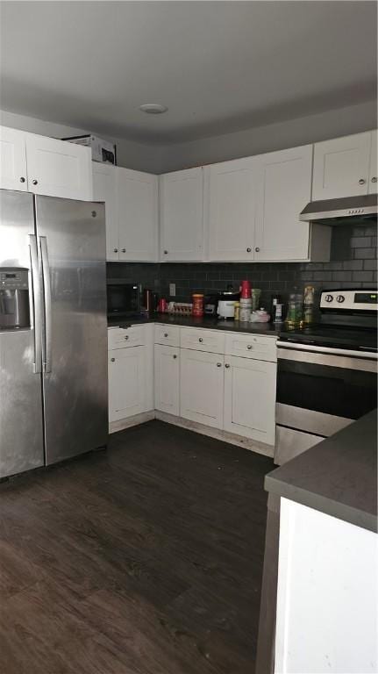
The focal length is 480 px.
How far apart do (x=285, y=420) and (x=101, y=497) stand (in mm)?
1289

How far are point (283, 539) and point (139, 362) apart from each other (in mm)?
3083

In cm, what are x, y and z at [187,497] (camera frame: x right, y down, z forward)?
(-1, 96, 288)

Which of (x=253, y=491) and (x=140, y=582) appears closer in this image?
(x=140, y=582)

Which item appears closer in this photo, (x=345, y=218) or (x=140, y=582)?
(x=140, y=582)

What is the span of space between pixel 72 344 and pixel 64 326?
0.14 m

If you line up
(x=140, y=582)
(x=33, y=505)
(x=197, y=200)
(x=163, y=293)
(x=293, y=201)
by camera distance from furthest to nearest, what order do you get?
1. (x=163, y=293)
2. (x=197, y=200)
3. (x=293, y=201)
4. (x=33, y=505)
5. (x=140, y=582)

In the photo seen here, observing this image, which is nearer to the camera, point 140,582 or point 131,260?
point 140,582

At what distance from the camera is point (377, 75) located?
296 centimetres

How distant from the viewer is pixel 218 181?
3912 millimetres

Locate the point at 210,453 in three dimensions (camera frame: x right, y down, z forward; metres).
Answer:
(0.16, 0.86, 3.56)

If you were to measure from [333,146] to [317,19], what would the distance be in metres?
0.98

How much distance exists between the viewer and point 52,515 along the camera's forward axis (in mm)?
2650

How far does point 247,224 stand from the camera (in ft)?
12.3

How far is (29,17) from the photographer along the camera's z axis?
232cm

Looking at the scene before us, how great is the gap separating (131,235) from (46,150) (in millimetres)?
1120

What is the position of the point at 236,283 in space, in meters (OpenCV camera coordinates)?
(0.42, -0.47, 4.27)

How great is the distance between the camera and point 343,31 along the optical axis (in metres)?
2.41

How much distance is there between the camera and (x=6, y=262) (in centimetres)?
292

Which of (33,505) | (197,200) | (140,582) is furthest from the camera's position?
(197,200)

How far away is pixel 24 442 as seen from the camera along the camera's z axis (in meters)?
3.12

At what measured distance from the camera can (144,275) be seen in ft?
15.5

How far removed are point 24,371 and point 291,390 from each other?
1739 millimetres
